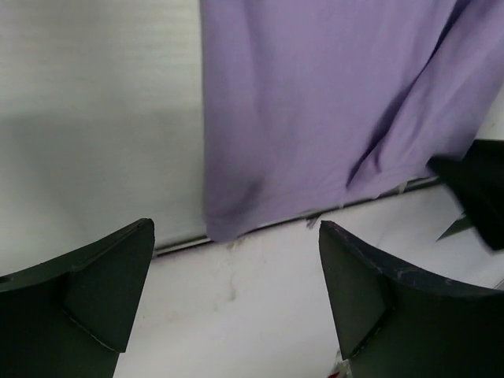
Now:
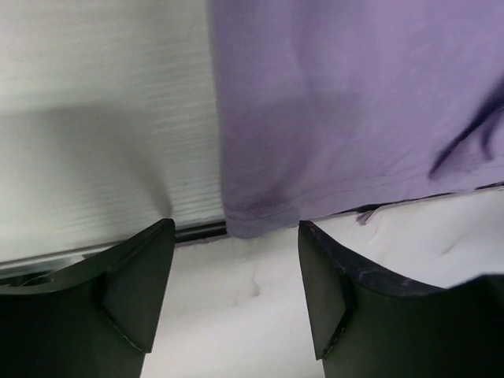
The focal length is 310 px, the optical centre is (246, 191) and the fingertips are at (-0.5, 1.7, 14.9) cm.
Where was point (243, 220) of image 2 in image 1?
[222, 225]
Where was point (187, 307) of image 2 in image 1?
[164, 317]
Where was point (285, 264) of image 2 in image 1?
[255, 267]
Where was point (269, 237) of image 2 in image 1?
[242, 241]
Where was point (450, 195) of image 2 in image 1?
[366, 201]
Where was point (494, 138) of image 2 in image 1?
[383, 158]
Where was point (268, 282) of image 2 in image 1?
[242, 286]
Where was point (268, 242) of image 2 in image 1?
[242, 248]
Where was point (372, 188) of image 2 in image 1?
[310, 197]
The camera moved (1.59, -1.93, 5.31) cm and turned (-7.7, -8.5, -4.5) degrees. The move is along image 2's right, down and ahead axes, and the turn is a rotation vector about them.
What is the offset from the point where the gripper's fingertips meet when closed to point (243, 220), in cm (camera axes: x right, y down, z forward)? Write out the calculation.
Same point in image 1: (222, 225)
Lens distortion: small
Corrected for the turn = (222, 225) rotated by (7.7, 8.5, 4.5) degrees = (267, 183)
Disparity in y = 183 − 220 = -37 px
Pixels from centre = 183 − 191 = -8 px
Depth = (focal length × move down − pixels from centre × move ahead) ÷ disparity = (310 × (-1.93) − (-8) × 5.31) ÷ (-37) = (-598.3 − (-42.48)) ÷ (-37) = -555.82 ÷ (-37) = 15.0 cm
Right of the camera = (x − centre x) × depth ÷ focal length = (243 − 246) × 15.0 ÷ 310 = -0.1 cm
Down from the camera = (y − centre y) × depth ÷ focal length = (220 − 191) × 15.0 ÷ 310 = 1.4 cm
Offset = (right, down, depth) − fingertips = (-0.1, 1.4, 15.0) − (-0.5, 1.7, 14.9) = (0.4, -0.3, 0.1) cm
Between the fingers? yes
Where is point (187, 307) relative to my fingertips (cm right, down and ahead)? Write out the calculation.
Same point in image 1: (164, 317)
Lens distortion: small
Corrected for the turn = (164, 317) rotated by (7.7, 8.5, 4.5) degrees = (207, 263)
Disparity in y = 263 − 307 = -44 px
Pixels from centre = 263 − 191 = 72 px
Depth = (focal length × move down − pixels from centre × move ahead) ÷ disparity = (310 × (-1.93) − 72 × 5.31) ÷ (-44) = (-598.3 − 382.32) ÷ (-44) = -980.62 ÷ (-44) = 22.3 cm
Right of the camera = (x − centre x) × depth ÷ focal length = (187 − 246) × 22.3 ÷ 310 = -4.2 cm
Down from the camera = (y − centre y) × depth ÷ focal length = (307 − 191) × 22.3 ÷ 310 = 8.3 cm
Offset = (right, down, depth) − fingertips = (-4.2, 8.3, 22.3) − (-0.5, 1.7, 14.9) = (-3.7, 6.6, 7.4) cm
Between the fingers? no
